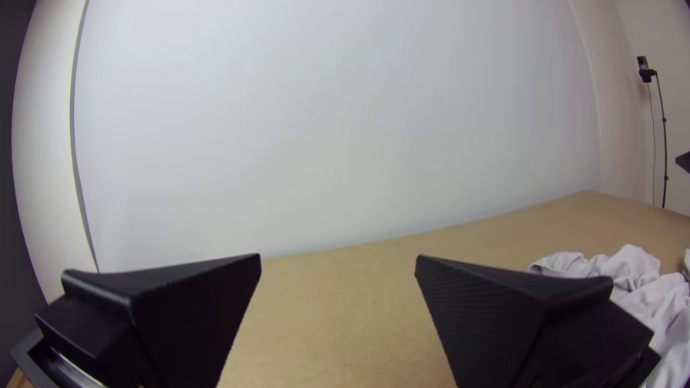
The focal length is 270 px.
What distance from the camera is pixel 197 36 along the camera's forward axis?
462 mm

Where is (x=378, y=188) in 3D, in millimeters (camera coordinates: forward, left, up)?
(585, -74, 11)

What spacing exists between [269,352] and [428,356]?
0.175 m

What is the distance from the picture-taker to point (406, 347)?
0.247 metres

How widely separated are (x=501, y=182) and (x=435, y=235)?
271 millimetres

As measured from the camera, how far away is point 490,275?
6.3 centimetres

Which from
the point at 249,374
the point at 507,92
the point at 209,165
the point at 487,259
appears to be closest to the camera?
the point at 249,374

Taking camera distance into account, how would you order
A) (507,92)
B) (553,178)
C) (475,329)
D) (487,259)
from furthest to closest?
(553,178), (507,92), (487,259), (475,329)

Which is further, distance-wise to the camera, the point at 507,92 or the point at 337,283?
the point at 507,92

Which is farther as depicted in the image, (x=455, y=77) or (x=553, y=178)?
(x=553, y=178)

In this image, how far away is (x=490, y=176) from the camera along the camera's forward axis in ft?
2.062

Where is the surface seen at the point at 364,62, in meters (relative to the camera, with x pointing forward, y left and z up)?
(0.535, -0.044, 0.288)

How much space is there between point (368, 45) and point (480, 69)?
30.6 cm

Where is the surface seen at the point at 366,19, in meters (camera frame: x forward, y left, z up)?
(0.516, -0.053, 0.401)

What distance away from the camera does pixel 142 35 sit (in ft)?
1.409

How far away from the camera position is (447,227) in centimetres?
59.4

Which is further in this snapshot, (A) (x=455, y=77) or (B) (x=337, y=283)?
(A) (x=455, y=77)

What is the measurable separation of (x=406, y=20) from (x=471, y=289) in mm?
650

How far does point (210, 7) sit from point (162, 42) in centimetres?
14.4

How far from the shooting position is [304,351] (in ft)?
0.850

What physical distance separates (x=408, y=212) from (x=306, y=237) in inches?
9.36

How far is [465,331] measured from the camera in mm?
69

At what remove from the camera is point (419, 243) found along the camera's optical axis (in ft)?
1.741
